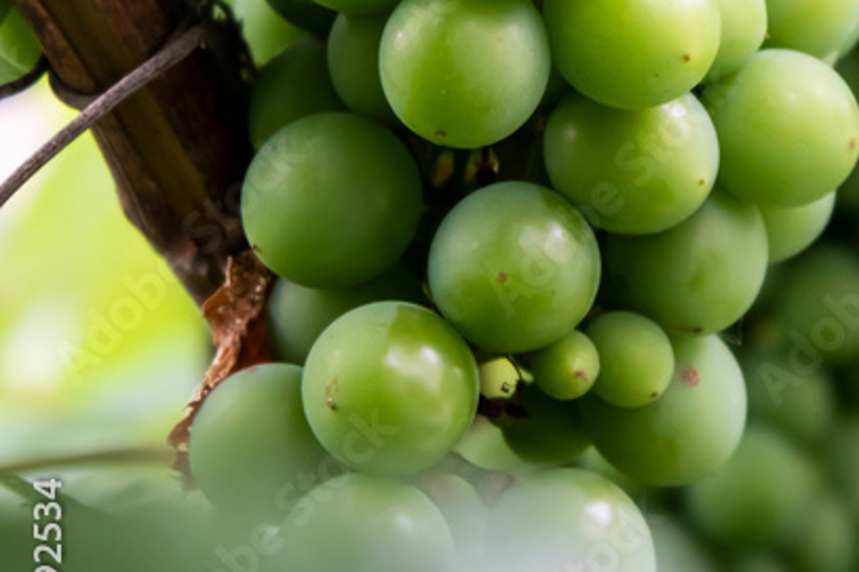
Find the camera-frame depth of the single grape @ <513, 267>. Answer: 22.8 cm
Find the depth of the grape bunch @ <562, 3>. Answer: 22.9 cm
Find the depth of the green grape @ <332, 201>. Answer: 23.3 cm
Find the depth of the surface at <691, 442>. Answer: 24.4 cm
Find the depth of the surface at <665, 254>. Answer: 24.1 cm
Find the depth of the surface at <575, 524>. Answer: 23.6 cm
